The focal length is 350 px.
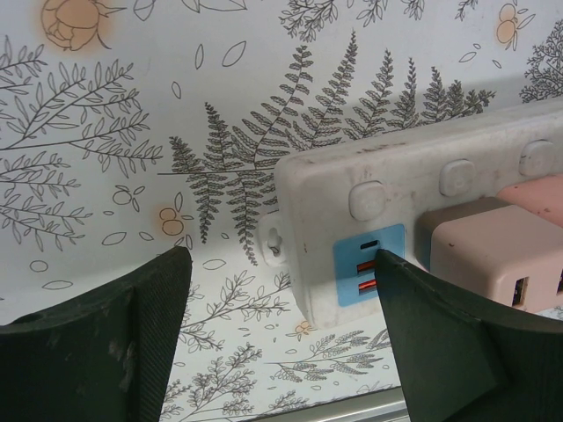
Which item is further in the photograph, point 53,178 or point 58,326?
point 53,178

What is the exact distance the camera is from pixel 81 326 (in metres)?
0.071

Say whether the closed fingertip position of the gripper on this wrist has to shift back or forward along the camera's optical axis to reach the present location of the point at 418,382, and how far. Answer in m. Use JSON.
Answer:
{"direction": "back", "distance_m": 0.051}

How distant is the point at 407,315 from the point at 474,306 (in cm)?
2.7

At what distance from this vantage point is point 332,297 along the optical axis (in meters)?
0.151

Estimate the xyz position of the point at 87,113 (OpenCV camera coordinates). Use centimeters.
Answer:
(-7.1, -3.7, 12.8)

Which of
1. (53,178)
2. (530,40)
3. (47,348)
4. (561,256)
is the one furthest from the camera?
(530,40)

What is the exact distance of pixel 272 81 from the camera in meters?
0.141

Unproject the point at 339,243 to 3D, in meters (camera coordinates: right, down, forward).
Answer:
(0.025, 0.013, 0.141)

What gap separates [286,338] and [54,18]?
0.577ft

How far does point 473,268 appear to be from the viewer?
11.7 cm

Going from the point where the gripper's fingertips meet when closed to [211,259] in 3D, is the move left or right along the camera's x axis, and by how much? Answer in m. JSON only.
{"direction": "left", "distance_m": 0.033}

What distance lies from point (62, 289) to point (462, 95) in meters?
0.206

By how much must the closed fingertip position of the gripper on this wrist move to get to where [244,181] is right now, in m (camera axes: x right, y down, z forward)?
(-0.016, -0.032, 0.004)

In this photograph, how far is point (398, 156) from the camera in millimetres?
135

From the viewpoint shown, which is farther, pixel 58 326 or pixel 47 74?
pixel 47 74

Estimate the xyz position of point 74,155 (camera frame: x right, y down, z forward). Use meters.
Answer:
(-0.079, -0.022, 0.132)

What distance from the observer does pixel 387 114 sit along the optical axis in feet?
0.525

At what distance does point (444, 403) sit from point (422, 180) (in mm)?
86

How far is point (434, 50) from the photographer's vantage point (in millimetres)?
155

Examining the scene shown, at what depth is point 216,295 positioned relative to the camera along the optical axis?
170mm

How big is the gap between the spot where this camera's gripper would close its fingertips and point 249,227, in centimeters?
2.3

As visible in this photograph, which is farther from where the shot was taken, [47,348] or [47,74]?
[47,74]

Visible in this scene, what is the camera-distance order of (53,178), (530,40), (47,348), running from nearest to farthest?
(47,348) → (53,178) → (530,40)

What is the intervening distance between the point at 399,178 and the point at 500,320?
0.076m

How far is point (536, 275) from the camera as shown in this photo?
111 millimetres
